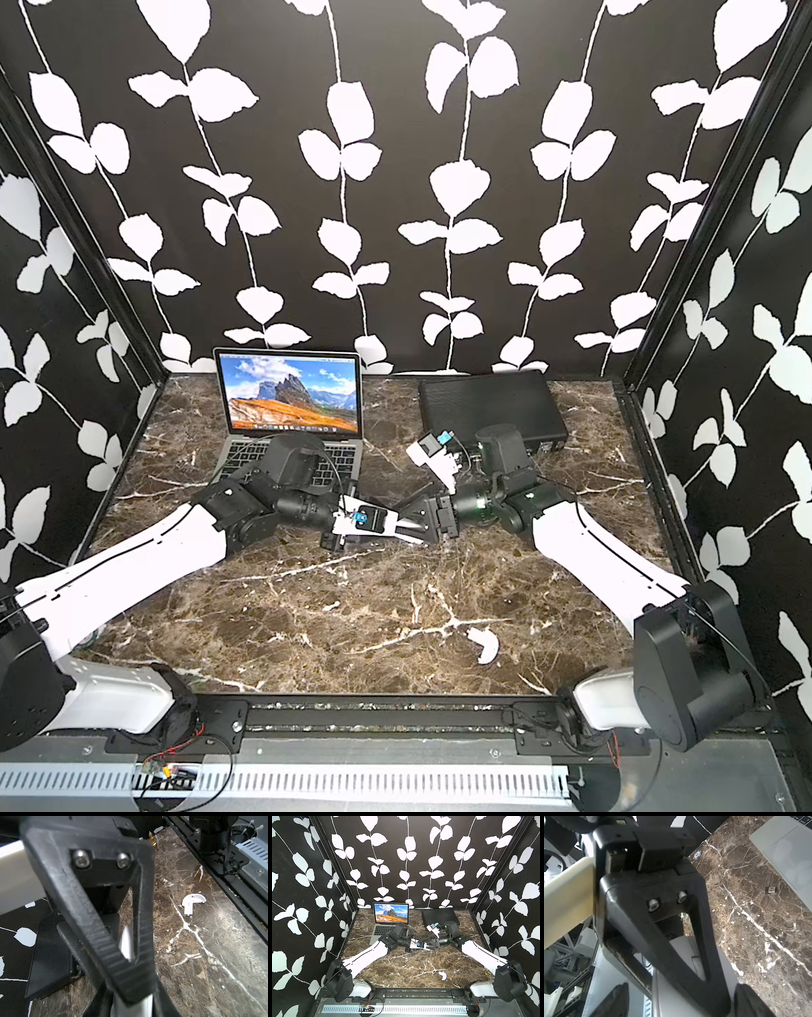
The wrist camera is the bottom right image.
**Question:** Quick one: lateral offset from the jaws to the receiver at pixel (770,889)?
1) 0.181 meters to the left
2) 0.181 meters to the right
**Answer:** 2

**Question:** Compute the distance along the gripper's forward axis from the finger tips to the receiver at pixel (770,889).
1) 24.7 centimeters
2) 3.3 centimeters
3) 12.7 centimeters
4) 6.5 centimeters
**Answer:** 1

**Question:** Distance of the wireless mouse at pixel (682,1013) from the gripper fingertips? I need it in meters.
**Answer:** 0.014 meters

